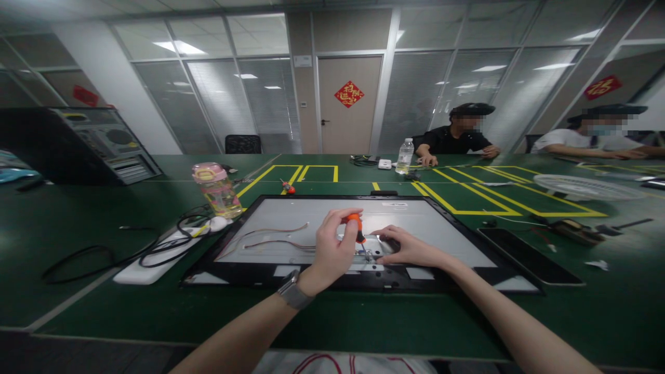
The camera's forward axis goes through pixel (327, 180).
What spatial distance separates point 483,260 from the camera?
32.5 centimetres

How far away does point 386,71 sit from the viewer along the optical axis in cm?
235.4

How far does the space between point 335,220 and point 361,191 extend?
1.350ft

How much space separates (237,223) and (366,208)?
390mm

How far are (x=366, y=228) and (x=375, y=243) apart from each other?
0.250 feet

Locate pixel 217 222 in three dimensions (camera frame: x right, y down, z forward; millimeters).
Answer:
(-303, 153, 440)

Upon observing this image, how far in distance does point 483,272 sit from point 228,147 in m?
2.367

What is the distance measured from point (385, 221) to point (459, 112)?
1508 mm

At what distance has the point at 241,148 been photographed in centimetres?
196.0

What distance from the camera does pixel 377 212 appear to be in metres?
0.500

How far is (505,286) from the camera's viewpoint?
27.0cm

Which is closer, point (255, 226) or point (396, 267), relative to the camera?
point (396, 267)

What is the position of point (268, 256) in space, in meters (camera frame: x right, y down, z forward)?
(-0.127, 0.214, 0.340)

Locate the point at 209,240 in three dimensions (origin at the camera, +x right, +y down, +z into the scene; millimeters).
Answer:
(-292, 197, 393)

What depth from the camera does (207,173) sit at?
0.382 metres

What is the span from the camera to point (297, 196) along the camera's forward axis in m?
0.605

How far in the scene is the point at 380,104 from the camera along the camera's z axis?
2.692m

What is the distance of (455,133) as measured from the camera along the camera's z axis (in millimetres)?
1394

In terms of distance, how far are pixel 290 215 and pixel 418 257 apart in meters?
0.339
